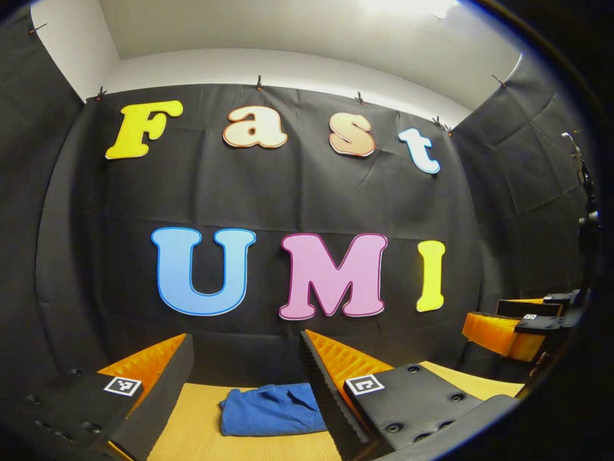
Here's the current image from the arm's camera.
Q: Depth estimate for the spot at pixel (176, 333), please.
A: 24.0 inches
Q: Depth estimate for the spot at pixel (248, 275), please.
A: 27.2 inches
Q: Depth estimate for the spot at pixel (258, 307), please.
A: 26.8 inches
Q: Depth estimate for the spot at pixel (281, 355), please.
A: 26.5 inches
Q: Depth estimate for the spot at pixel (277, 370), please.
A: 26.2 inches
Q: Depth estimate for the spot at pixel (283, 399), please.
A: 22.6 inches
